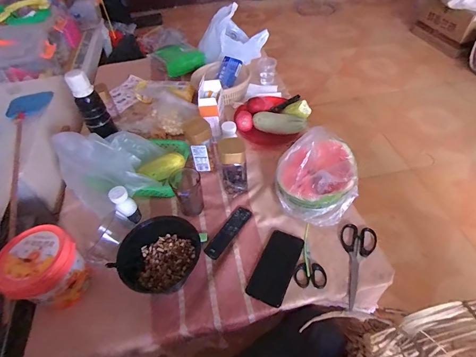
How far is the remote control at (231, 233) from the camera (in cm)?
69.6
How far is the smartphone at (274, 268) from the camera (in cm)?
63.9
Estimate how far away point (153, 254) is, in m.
0.61
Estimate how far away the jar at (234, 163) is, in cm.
74.5
